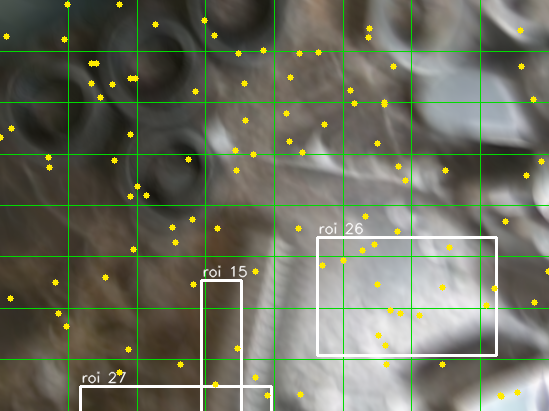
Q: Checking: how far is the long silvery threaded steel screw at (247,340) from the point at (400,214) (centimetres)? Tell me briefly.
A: Around 4.5 cm.
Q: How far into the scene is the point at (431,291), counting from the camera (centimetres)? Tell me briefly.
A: 14.1 cm.
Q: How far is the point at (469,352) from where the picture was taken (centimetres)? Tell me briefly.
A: Close to 14.5 cm.
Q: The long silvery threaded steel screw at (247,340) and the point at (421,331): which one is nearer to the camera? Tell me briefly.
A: The long silvery threaded steel screw at (247,340) is closer to the camera.
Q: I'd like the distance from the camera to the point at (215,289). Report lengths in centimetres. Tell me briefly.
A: Close to 13.2 cm.
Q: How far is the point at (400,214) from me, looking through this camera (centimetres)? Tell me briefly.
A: 13.8 cm.
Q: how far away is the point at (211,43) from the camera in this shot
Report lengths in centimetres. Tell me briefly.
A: About 11.2 cm.
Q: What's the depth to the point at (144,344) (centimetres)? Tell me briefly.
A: I'd say 13.0 cm.
